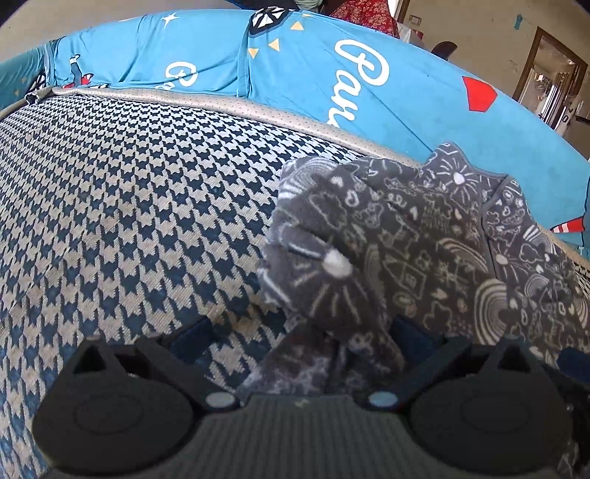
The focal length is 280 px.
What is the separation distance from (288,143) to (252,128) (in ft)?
0.193

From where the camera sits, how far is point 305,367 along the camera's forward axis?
116 mm

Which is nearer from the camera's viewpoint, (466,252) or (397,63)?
(466,252)

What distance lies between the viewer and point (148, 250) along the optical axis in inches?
7.01

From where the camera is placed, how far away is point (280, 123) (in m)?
0.338

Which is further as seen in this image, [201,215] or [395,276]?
[201,215]

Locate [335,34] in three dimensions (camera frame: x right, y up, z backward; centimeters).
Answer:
(4.8, 30.9, -29.2)

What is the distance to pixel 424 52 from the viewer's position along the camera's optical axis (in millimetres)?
285

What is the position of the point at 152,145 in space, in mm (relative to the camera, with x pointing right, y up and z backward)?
(-171, 125, -264)

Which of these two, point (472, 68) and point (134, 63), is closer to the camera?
point (134, 63)

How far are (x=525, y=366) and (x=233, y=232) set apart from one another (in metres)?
0.196

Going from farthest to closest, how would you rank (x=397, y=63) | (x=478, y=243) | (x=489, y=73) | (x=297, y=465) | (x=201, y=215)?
1. (x=489, y=73)
2. (x=397, y=63)
3. (x=478, y=243)
4. (x=201, y=215)
5. (x=297, y=465)

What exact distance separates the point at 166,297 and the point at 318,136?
0.276 metres

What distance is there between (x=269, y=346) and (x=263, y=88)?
1.166ft

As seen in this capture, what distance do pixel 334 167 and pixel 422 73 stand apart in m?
0.240

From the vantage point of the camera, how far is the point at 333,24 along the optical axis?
29.2 cm

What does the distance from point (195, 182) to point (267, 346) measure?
0.536 feet

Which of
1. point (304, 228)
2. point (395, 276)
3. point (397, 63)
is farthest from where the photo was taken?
point (397, 63)

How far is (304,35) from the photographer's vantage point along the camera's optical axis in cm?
30.0

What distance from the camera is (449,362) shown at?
0.072m

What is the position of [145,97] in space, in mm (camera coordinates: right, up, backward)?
(-265, 267, -356)

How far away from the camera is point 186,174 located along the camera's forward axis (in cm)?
23.7

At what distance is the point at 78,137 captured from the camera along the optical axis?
266mm
